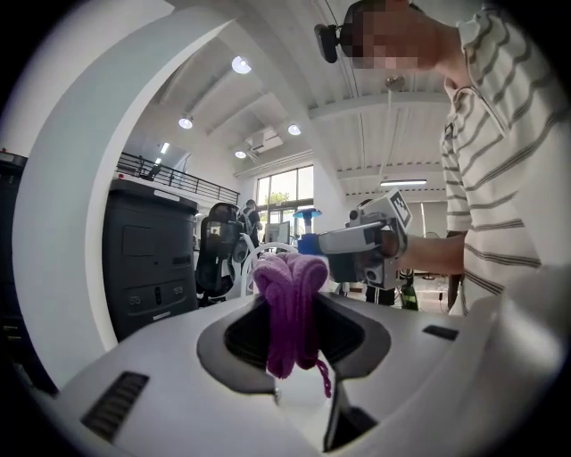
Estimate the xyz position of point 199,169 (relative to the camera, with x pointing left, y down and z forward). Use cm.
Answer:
(401.7, -261.3, 522.2)

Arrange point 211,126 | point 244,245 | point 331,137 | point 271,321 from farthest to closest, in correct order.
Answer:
point 211,126, point 331,137, point 244,245, point 271,321

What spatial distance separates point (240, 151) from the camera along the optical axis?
5.848 m

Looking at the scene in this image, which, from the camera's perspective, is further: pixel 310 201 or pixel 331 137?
pixel 310 201

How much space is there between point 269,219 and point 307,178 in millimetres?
2705

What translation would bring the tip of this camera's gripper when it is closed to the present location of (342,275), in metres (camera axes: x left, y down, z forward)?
(-0.080, 0.026, 0.094)

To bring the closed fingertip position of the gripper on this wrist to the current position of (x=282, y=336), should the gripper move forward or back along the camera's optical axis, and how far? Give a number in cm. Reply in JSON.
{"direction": "back", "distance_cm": 3.3}

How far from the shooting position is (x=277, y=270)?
0.277 ft

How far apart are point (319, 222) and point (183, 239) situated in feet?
15.704

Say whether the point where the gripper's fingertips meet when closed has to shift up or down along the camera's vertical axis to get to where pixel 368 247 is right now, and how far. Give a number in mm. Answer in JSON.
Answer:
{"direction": "up", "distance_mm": 27}

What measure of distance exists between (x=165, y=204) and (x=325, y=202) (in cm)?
500.3

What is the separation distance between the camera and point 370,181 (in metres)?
3.451

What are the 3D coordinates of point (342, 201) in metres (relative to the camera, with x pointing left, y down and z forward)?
(-1.979, -0.925, 4.689)

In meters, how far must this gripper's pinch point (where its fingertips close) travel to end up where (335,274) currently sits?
0.115

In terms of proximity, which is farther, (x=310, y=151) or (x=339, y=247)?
(x=310, y=151)

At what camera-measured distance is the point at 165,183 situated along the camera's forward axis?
13.729ft

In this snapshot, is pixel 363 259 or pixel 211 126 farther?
pixel 211 126

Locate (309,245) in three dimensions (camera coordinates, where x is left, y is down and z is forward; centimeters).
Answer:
(-2.4, 2.2, 15.3)

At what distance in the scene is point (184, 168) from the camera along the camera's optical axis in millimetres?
4786

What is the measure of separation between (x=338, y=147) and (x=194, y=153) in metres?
5.909

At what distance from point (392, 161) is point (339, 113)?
86.29 inches

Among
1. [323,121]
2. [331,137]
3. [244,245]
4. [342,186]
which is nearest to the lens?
[244,245]

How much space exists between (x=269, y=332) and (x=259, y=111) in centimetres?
631.4

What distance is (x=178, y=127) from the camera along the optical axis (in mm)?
3792

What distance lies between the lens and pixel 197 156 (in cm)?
497.4

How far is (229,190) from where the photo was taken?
684.2cm

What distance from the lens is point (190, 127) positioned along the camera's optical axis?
395.7 centimetres
